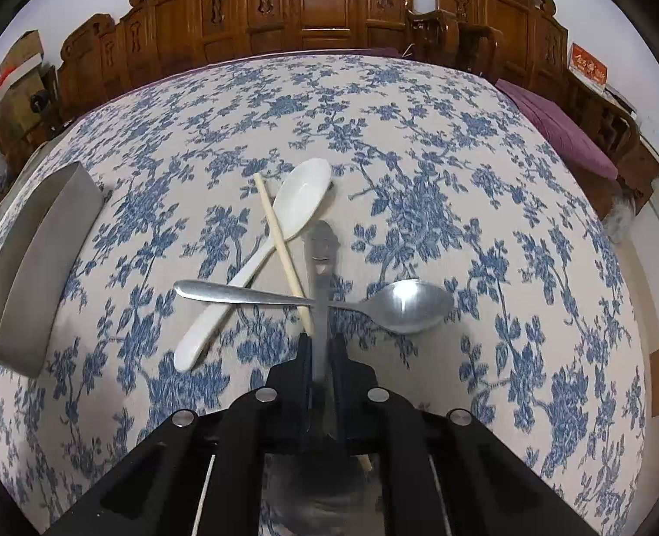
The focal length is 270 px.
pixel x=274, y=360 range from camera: 13 centimetres
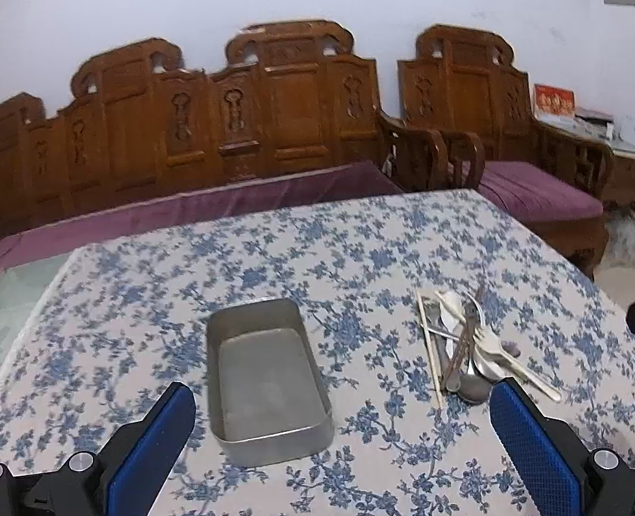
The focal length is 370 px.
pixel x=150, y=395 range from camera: 41 centimetres
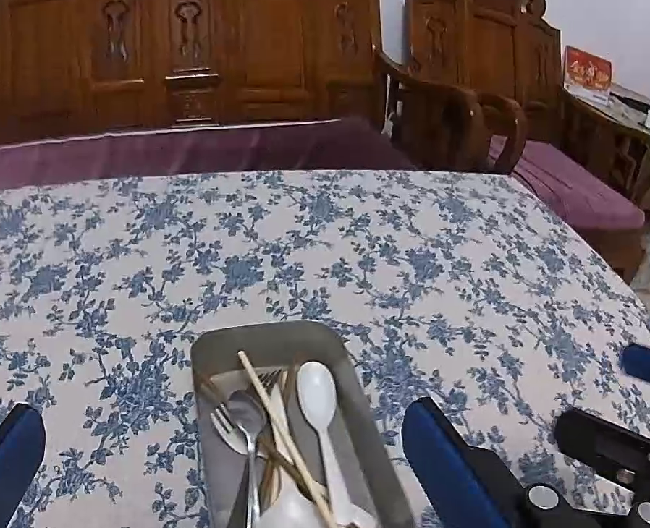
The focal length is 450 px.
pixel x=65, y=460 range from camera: 28 centimetres
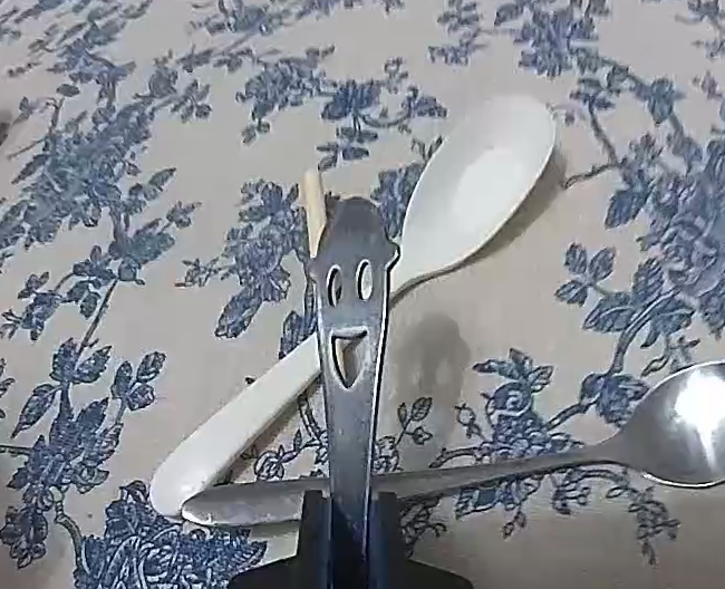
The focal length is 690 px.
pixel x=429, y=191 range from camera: 20 centimetres
